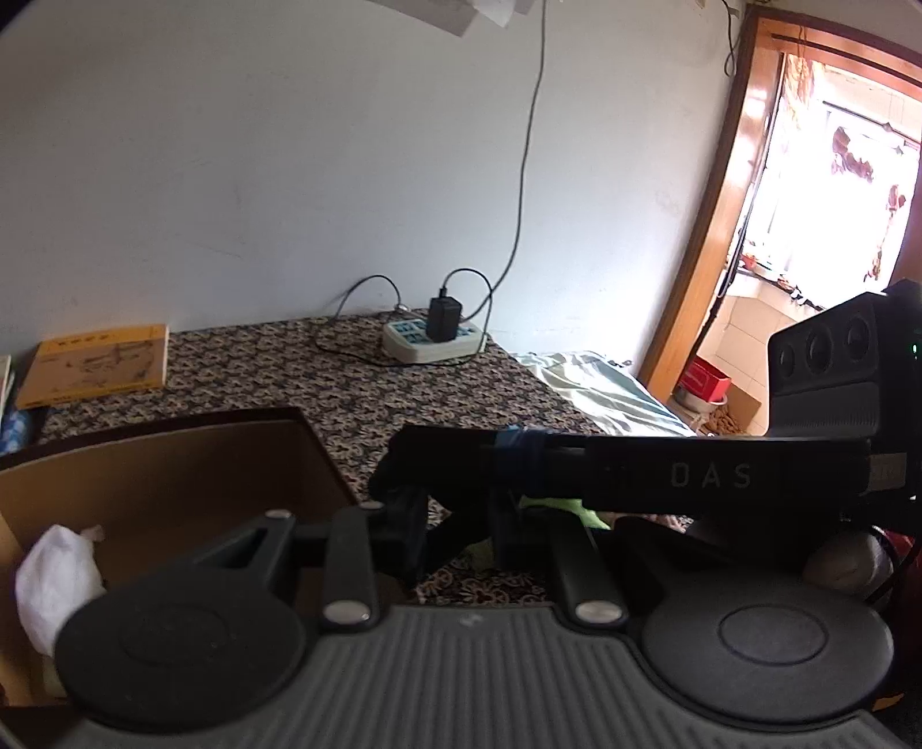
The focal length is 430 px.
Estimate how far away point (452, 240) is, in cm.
83.6
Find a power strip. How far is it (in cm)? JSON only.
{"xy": [404, 339], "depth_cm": 66.7}
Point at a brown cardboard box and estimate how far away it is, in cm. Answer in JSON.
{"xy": [165, 487], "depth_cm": 28.1}
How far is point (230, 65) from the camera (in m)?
0.42
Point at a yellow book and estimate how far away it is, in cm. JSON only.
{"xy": [116, 360], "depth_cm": 46.0}
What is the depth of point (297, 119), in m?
0.54
